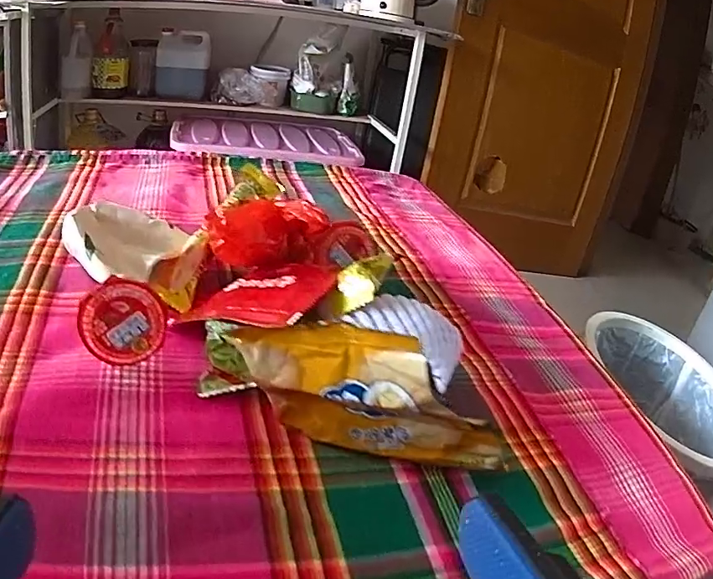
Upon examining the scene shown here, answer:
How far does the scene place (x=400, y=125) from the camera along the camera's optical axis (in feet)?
4.515

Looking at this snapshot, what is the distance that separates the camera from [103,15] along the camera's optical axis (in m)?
1.248

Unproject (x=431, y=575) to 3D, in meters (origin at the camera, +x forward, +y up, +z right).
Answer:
(0.189, -0.115, 0.036)

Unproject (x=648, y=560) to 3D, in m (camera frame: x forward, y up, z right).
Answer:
(0.208, -0.129, 0.160)

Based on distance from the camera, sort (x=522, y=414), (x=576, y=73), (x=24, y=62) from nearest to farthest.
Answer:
(x=522, y=414) → (x=24, y=62) → (x=576, y=73)

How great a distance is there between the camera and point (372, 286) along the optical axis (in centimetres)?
27.8

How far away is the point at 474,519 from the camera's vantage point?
107mm

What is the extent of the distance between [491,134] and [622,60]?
0.618 metres

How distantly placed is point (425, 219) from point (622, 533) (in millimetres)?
380

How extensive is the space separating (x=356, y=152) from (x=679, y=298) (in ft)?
5.997

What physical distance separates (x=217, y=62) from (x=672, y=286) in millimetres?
2323

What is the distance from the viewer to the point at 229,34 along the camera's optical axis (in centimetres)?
149.9

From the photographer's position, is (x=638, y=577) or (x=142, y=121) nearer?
(x=638, y=577)

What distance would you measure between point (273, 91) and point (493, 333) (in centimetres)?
132.5

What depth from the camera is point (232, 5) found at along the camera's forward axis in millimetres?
1131

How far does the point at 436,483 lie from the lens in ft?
0.768

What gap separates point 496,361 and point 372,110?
144.8cm

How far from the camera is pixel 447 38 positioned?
1309 millimetres

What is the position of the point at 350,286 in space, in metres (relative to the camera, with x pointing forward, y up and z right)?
(0.280, 0.001, -0.003)

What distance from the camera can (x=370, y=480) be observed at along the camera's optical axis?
228 millimetres

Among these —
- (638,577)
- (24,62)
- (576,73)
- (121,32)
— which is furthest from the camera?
(576,73)

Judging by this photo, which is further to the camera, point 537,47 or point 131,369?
point 537,47

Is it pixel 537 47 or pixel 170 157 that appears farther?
pixel 537 47
